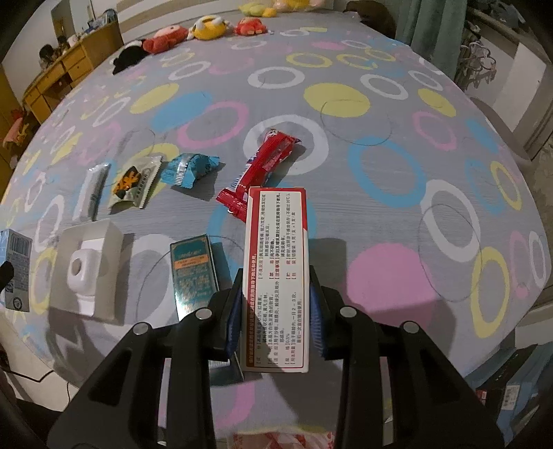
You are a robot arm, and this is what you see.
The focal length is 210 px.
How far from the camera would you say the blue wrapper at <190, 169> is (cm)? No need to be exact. About 19 cm.
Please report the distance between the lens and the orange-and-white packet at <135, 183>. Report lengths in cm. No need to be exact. About 20 cm.
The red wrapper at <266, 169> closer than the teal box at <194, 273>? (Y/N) N.
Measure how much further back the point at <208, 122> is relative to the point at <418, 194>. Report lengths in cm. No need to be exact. About 7 cm.
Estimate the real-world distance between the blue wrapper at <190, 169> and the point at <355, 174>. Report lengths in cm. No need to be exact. About 17 cm.
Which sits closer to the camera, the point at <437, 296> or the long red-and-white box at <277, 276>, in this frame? The long red-and-white box at <277, 276>.
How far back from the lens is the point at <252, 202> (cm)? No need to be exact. About 12 cm.
